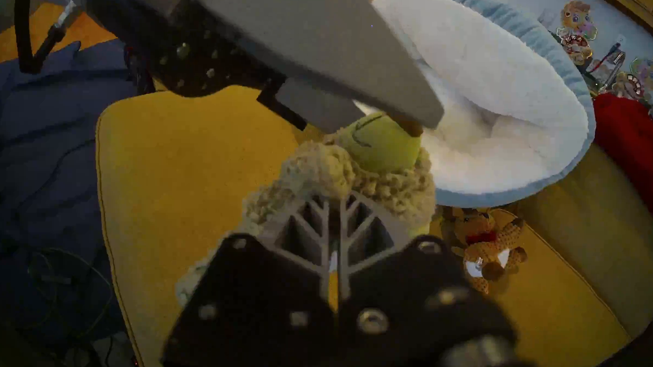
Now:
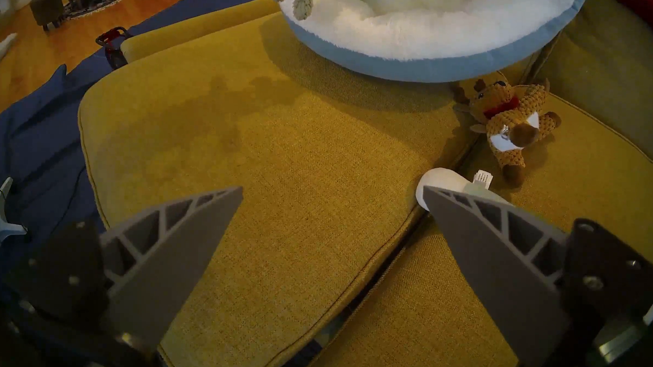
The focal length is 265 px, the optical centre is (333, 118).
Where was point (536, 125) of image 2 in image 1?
[505, 262]
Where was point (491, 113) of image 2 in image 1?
[471, 239]
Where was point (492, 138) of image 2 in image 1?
[467, 263]
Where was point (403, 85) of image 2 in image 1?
hidden
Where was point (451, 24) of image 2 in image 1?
[458, 164]
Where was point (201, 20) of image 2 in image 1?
hidden
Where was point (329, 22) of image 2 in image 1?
hidden
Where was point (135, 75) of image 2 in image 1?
[166, 109]
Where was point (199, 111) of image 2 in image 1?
[221, 170]
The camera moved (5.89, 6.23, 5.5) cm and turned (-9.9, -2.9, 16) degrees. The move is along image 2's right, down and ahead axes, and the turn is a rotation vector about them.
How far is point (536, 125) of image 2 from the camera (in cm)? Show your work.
Same point in image 1: (505, 262)
Lens distortion: too large to triangulate
Depth by eye ≈ 32.9 cm
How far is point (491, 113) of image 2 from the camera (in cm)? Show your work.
Same point in image 1: (471, 239)
Lens distortion: too large to triangulate
Depth by eye ≈ 36.7 cm
